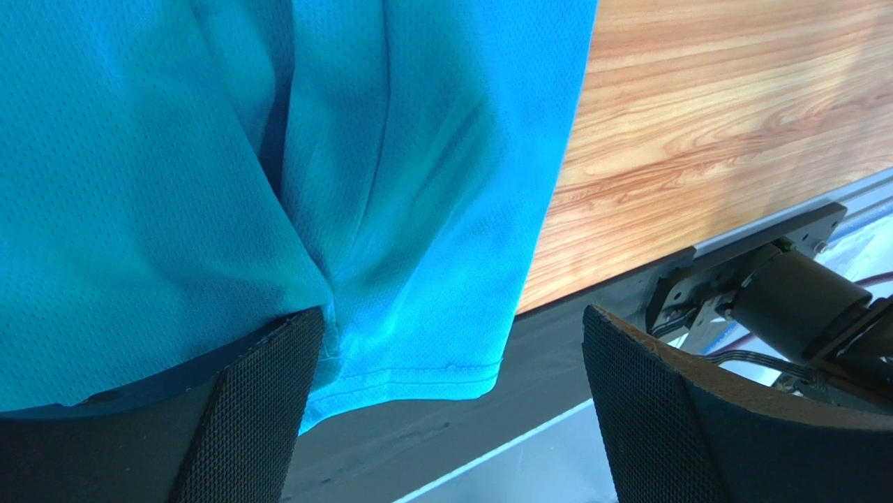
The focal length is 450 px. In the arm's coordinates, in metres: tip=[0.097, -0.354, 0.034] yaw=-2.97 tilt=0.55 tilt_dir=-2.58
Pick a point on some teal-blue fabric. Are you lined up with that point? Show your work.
Teal-blue fabric: at (280, 156)
Going straight down, the gripper lands at: (425, 281)
Error right in the image: about -0.037 m
Error up in the image: about 0.054 m
Image right, in the arm's axes = (cos(yaw), sin(yaw)) = (cos(-2.97), sin(-2.97)) = (-0.985, -0.171)
Image up, in the arm's axes = (-sin(yaw), cos(yaw)) = (0.171, -0.985)
Move = error right * image right + error up * image up = -0.037 * (-0.985, -0.171) + 0.054 * (0.171, -0.985) = (0.046, -0.047) m
Goal = tip + move = (0.097, -0.354) + (0.046, -0.047) = (0.143, -0.401) m
Distance to move = sqrt(0.046^2 + (-0.047)^2) = 0.066 m
Lined up (within 0.02 m)? 0.066 >= 0.02, so no
